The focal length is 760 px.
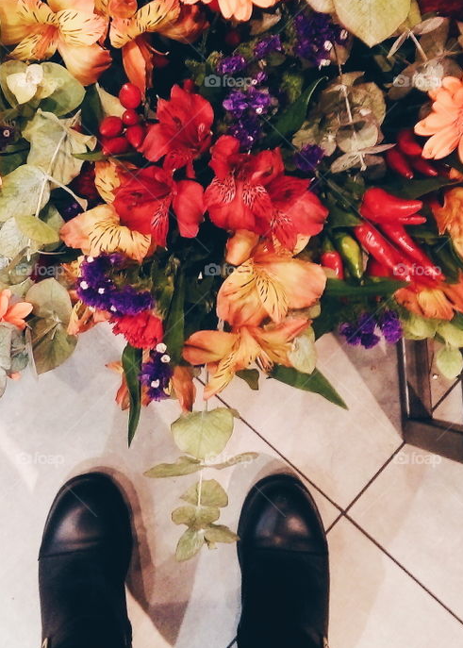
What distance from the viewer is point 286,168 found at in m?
0.73

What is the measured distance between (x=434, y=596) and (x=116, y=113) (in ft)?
3.76

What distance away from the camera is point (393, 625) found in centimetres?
149

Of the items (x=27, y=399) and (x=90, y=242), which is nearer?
(x=90, y=242)

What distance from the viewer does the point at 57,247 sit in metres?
0.77

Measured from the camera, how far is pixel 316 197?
65 cm

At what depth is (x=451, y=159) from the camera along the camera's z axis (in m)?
0.74

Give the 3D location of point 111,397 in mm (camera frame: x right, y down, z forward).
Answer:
(-223, 132, 1429)

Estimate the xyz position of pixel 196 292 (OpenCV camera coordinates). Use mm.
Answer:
(-36, -33, 769)

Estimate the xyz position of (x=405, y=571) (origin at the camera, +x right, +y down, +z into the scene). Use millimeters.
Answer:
(314, 441, 1482)

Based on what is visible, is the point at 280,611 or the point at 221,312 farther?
the point at 280,611

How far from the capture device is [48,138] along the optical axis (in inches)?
25.3

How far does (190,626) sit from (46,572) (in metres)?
0.28

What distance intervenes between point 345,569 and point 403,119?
97 cm

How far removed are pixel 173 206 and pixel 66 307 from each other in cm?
19

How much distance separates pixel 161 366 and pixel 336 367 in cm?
73

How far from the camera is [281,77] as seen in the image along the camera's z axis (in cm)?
71

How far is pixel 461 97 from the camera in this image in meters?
0.62

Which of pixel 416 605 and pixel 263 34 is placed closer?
pixel 263 34

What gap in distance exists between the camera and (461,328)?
84 cm

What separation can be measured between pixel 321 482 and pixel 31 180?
970mm
